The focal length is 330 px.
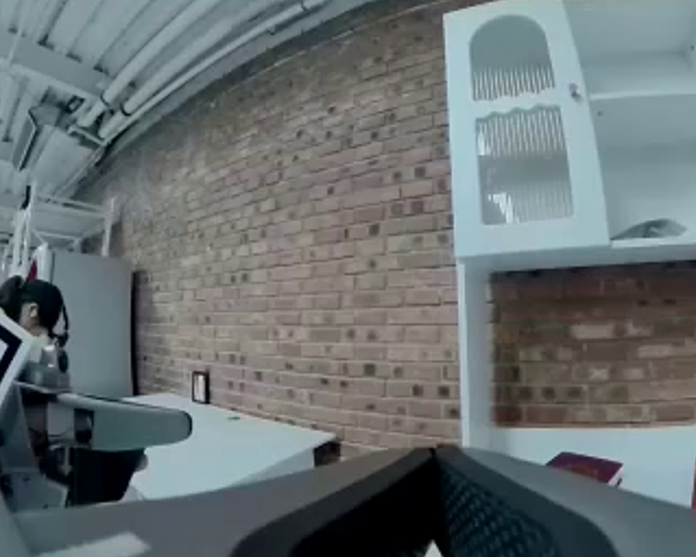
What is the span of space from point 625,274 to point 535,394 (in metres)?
0.41

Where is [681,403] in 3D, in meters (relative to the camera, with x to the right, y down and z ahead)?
(0.833, 0.329, 0.535)

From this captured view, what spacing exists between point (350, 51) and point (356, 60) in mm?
76

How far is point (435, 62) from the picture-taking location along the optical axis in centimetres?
103.4

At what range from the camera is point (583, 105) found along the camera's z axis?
49.4cm

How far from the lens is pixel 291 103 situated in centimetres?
141.8

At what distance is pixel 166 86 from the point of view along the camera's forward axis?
1802mm

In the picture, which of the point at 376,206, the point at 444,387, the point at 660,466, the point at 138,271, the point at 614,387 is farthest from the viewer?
the point at 138,271

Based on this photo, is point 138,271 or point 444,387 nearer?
point 444,387

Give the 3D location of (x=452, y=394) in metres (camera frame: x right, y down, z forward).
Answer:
(0.299, 0.347, 0.908)

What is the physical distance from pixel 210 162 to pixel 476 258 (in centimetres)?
158.9

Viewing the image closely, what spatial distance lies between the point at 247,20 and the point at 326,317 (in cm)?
147.6

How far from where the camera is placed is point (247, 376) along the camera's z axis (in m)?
1.42

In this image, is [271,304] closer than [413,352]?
No

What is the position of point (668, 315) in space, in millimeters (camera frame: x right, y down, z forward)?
(801, 93, 581)

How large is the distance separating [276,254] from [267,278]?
105mm

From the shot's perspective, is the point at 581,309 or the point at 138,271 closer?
the point at 581,309

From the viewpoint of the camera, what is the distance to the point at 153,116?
7.509 ft

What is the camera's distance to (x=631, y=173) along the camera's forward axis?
2.021 feet

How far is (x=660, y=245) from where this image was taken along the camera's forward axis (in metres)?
0.42

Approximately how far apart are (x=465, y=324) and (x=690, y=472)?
2.055ft

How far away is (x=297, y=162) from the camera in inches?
52.92

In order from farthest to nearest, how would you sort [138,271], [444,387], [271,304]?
[138,271], [271,304], [444,387]
